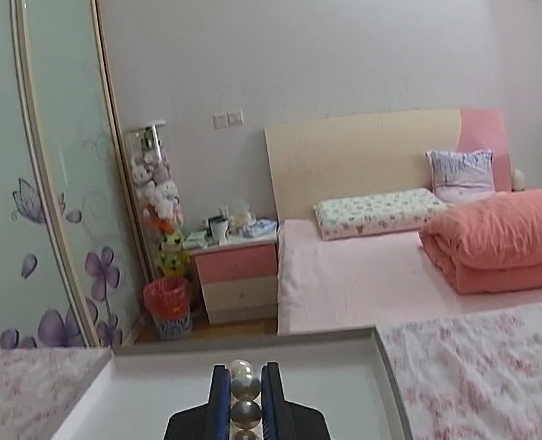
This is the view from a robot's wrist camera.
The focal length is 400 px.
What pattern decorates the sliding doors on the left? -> Purple flowers and a butterfly
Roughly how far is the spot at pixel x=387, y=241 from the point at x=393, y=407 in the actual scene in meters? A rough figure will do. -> They're about 1.5m apart.
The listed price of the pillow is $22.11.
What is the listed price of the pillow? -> $22.11
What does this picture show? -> It shows a bedroom with a pink bed and nightstand, seen past a gripper with pearl-like beads over a white surface.
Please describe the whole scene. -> A bedroom with pale walls has a bed with a cream and pink headboard, pillows and a folded coral quilt. Beside the bed is a pink and cream nightstand with items on top, next to a clear column of stuffed toys and a red bin. In the foreground, dark gripper fingers and a string of pearl-like beads appear in front of a white surface with a grey edge, with floral fabric around it.
